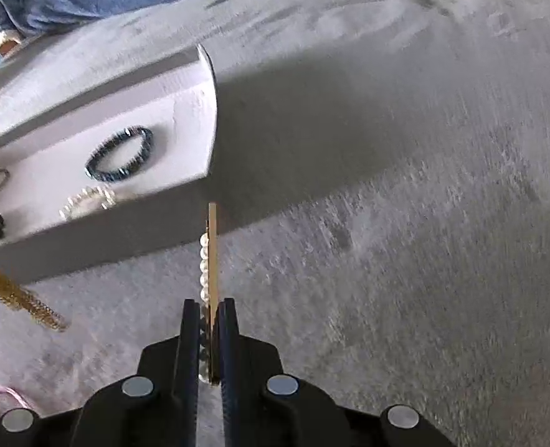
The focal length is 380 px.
**Question:** Next, the distance between the surface at (200, 394) and the surface at (122, 284).
**Answer:** 0.076 m

**Question:** Tell which is farther away: the surface at (200, 394) or the surface at (52, 246).
**Answer:** the surface at (52, 246)

**Question:** Verify: the surface at (189, 399) has smaller depth from the camera than the surface at (122, 284).
**Answer:** yep

**Question:** Which is nearer to the camera, would you say: the surface at (503, 347) or the surface at (33, 48)?
**Answer:** the surface at (503, 347)

**Question:** Give the depth of the surface at (40, 259) relative to the camera.
**Answer:** 0.182 m

